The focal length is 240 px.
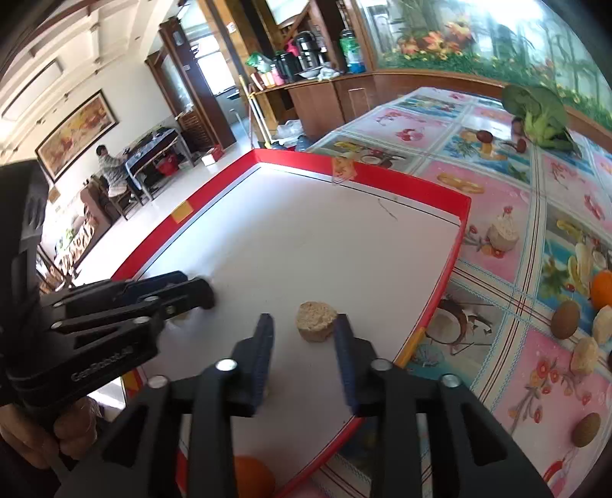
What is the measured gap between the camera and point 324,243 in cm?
18.2

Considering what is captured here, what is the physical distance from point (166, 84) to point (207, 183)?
4.848 metres

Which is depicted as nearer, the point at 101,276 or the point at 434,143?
the point at 434,143

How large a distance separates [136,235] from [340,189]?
2.903m

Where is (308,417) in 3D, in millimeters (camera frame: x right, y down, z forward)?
(3, 84, 105)

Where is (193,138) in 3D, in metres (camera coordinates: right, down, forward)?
(-1.982, -2.181, 3.518)

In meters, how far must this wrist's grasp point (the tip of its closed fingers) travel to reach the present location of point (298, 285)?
0.038

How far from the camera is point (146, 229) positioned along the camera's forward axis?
2280mm

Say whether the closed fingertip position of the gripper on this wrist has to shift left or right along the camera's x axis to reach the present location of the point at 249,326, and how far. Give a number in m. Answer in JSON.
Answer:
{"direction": "left", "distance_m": 0.037}

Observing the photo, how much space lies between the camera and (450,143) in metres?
0.242

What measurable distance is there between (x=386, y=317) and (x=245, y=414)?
9.8 cm

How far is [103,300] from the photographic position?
0.398 feet

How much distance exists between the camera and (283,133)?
1.695 meters

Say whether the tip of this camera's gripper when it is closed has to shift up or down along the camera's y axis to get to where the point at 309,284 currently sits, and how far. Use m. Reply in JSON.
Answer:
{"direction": "up", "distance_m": 0.019}

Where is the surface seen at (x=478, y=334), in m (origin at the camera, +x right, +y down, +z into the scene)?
(0.104, 0.045, 0.107)

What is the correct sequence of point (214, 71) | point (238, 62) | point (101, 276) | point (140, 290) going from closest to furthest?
1. point (140, 290)
2. point (238, 62)
3. point (101, 276)
4. point (214, 71)

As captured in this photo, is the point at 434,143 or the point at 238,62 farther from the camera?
the point at 238,62

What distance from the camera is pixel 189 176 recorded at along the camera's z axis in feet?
9.661

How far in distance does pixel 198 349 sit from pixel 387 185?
0.200 m

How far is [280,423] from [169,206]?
9.532ft

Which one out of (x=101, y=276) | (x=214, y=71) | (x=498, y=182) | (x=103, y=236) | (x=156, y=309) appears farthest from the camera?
(x=214, y=71)

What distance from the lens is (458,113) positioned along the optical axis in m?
0.302

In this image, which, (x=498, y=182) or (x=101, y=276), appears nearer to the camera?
(x=498, y=182)

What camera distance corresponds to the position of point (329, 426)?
100 millimetres

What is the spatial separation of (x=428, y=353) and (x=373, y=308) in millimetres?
44

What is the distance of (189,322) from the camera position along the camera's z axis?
0.164 m

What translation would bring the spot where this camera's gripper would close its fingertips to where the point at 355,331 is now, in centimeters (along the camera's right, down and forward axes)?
(3.0, 0.6, 0.3)
